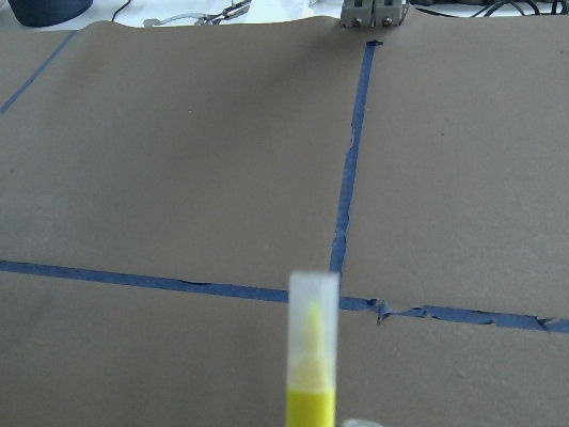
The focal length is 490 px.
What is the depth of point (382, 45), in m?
0.536
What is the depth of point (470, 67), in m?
0.486
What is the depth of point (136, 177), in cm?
44.7
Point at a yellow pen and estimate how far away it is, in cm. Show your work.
Position in the image: (312, 386)
Edge pixels: (287, 391), (334, 393)
Size in the image = √((334 - 287)² + (393 - 391)²) = 47 px
Actual size ≈ 1.6 cm
Distance = focal length × actual size / size in the image = 490 × 1.6 / 47 = 16.7 cm
